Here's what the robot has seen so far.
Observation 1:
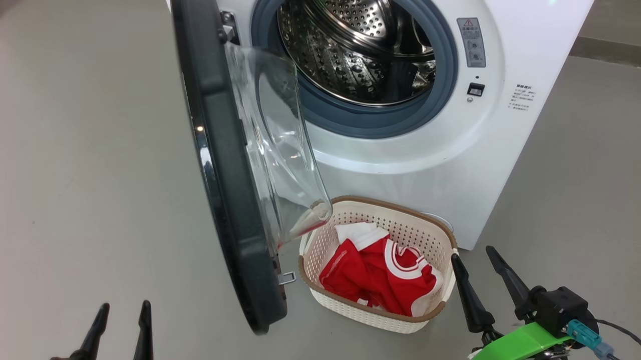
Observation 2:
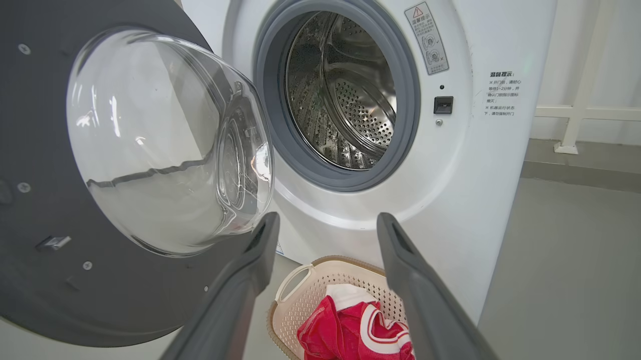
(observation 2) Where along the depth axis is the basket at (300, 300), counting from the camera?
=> approximately 54.4 centimetres
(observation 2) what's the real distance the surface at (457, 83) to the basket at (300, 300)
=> approximately 48.5 centimetres
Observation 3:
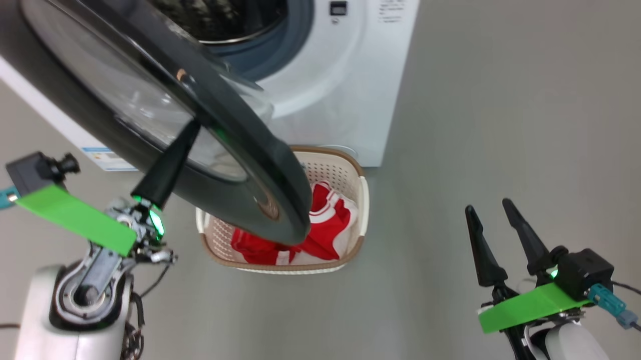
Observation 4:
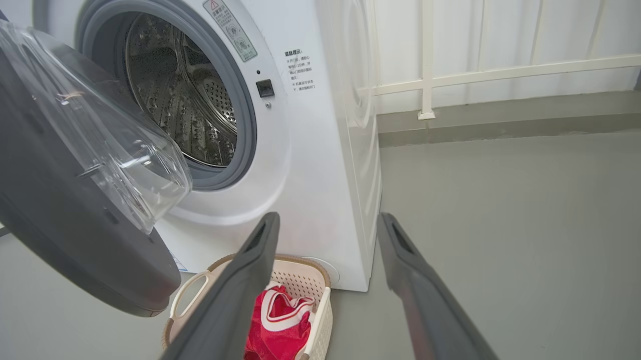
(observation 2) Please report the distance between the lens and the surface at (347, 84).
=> approximately 77.3 centimetres
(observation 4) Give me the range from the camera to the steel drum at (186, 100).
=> approximately 75.1 centimetres
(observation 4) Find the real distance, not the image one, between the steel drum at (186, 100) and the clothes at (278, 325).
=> approximately 70.2 centimetres
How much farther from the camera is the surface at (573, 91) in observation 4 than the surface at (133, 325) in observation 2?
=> 80.6 centimetres
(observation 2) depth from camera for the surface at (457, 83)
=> approximately 29.3 centimetres
